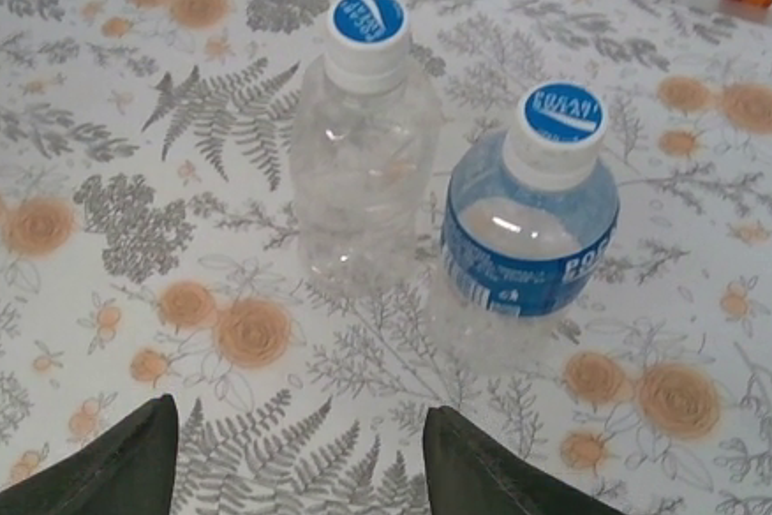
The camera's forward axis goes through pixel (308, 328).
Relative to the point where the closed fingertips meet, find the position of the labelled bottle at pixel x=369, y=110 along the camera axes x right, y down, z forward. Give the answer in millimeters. (25, -101, 110)
